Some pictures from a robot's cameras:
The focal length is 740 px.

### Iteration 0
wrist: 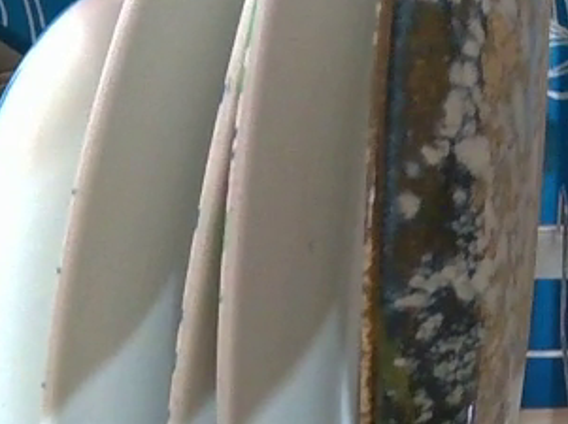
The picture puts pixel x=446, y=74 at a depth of 0.09 m.

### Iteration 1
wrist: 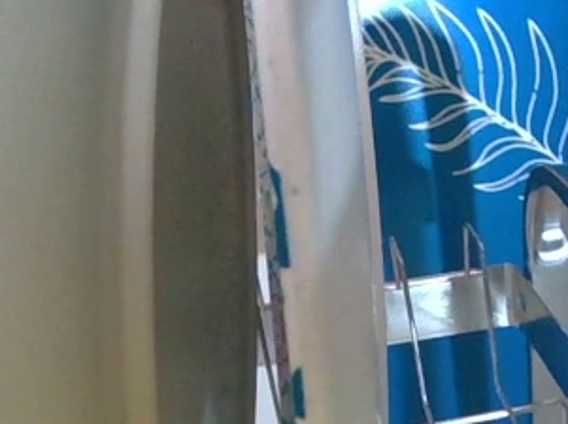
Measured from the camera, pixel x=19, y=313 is 0.06 m away.
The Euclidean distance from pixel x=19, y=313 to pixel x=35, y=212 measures 0.01 m.
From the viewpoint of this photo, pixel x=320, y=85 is 0.06 m away.

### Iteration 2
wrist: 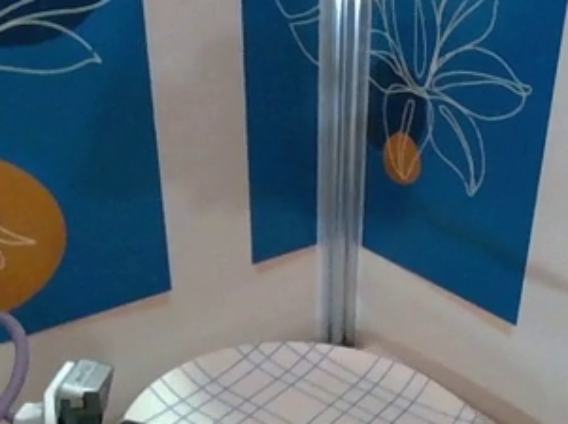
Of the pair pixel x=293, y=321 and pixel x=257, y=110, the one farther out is pixel x=293, y=321.
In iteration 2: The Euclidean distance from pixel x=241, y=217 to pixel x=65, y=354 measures 0.24 m.
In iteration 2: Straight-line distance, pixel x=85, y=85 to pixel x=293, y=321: 0.41 m.
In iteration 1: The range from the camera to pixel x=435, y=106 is 0.39 m.
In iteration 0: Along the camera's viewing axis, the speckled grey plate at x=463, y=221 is 0.09 m out.
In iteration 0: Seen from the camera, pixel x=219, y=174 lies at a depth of 0.11 m.
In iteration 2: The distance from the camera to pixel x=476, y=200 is 0.77 m.
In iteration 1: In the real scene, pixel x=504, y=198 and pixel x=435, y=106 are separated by 0.07 m, point to point.
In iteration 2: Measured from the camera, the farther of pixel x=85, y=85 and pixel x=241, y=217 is pixel x=241, y=217.
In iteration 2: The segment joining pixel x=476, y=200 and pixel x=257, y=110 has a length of 0.26 m.
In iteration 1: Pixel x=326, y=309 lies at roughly 0.06 m from the camera.
